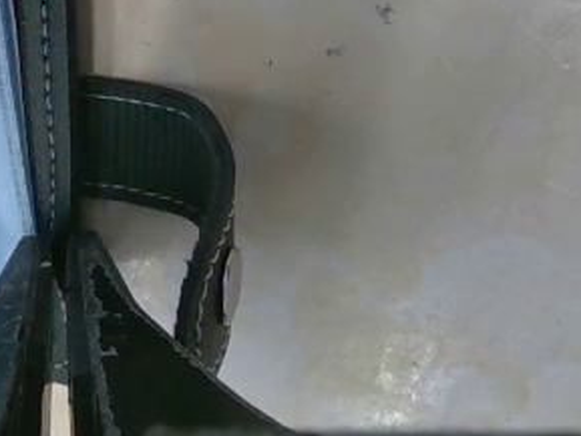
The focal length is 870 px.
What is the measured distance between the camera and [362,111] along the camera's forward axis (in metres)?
0.128

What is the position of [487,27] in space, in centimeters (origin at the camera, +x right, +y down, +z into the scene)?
(2.5, -2.5, 11.9)

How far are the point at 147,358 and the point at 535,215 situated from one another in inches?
2.62

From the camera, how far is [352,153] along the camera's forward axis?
132 mm

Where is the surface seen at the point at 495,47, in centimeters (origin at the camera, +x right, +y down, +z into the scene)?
(2.6, -2.3, 12.1)

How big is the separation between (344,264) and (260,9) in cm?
4.4

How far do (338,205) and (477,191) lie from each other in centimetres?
1.9

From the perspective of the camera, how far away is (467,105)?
126 millimetres

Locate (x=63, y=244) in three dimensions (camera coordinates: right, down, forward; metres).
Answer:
(-0.036, 0.004, 0.134)

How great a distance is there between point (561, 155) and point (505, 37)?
0.019 meters

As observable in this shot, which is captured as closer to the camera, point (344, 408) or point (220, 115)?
point (220, 115)

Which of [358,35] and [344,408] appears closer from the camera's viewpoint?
[358,35]

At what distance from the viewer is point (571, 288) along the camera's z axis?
0.457 ft

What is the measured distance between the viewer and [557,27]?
118 millimetres

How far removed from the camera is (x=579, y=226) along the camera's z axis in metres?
0.134

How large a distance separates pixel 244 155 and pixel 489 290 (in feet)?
0.137

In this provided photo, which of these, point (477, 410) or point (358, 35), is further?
point (477, 410)

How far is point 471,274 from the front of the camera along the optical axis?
141mm

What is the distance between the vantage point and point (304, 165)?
13.4cm

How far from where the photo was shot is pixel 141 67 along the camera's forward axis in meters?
0.128

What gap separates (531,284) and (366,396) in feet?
0.115
